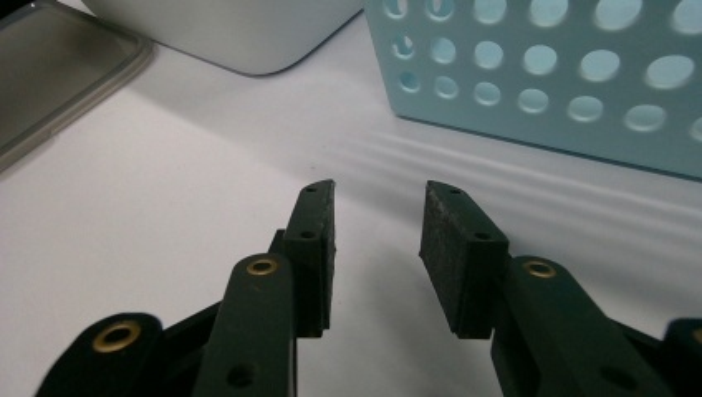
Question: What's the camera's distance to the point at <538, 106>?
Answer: Around 0.116 m.

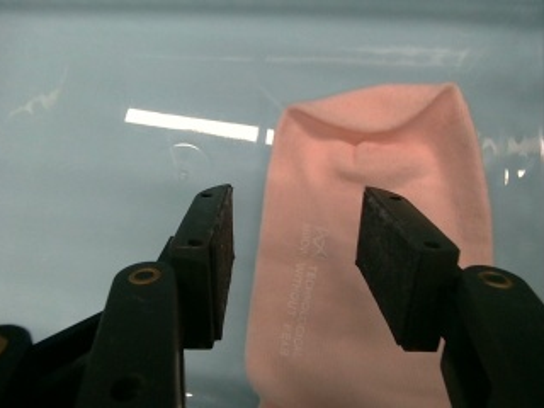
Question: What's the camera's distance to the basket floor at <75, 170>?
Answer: Around 0.155 m.

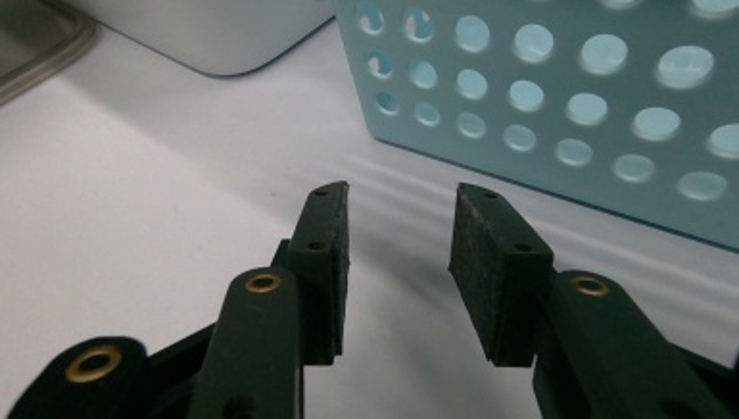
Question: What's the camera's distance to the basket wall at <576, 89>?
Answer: Around 0.100 m.

